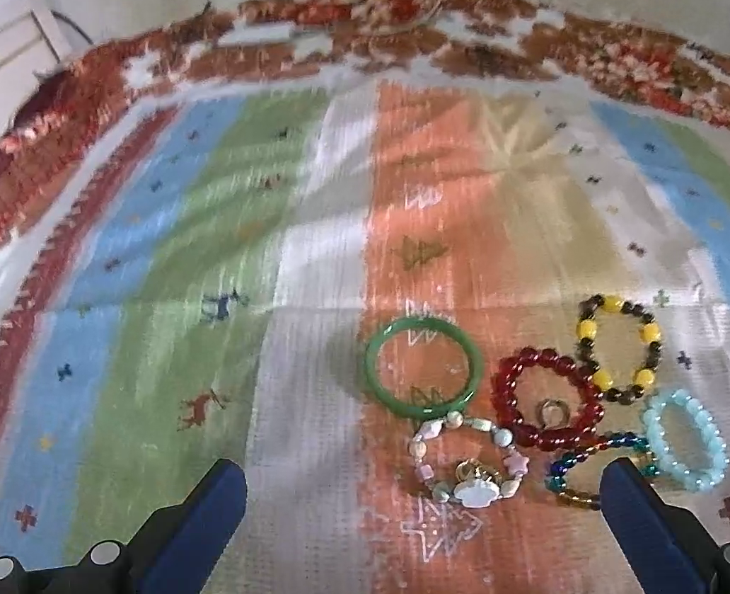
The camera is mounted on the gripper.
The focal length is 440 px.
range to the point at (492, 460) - 221 mm
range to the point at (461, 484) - 203 mm
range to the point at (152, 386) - 261 mm
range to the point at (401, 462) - 223 mm
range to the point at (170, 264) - 337 mm
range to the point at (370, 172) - 409 mm
